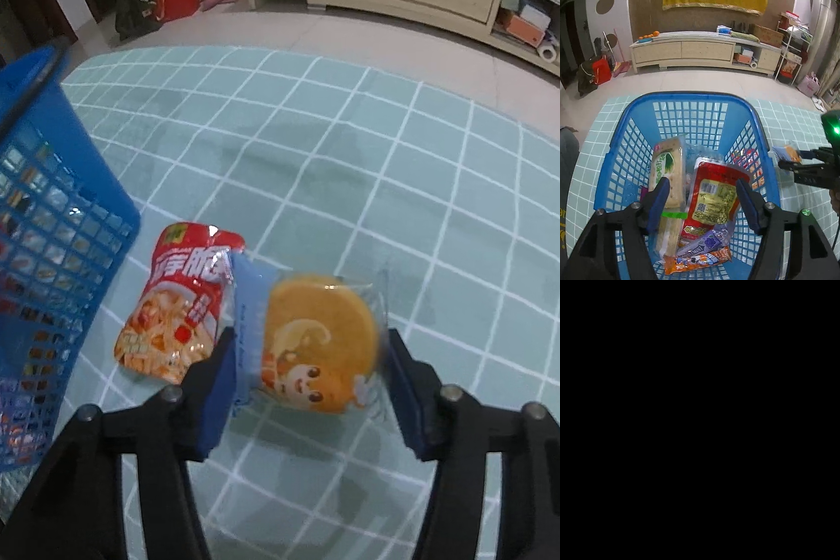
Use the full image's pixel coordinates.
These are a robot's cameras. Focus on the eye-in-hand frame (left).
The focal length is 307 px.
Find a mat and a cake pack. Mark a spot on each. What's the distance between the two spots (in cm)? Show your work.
Mat: pixel (458, 216), depth ≈ 16.6 cm
Cake pack: pixel (309, 341), depth ≈ 9.7 cm
Gap in the image plane ≈ 10.2 cm
Depth gap = 16.6 - 9.7 = 6.9 cm
Distance = √(gap in the image plane² + depth gap²) = √(10.2² + 6.9²) = 12.3 cm
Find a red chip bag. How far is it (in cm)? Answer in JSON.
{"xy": [180, 306], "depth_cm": 14.5}
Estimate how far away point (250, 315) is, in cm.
10.3
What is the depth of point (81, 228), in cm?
12.5
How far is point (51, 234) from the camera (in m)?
0.104
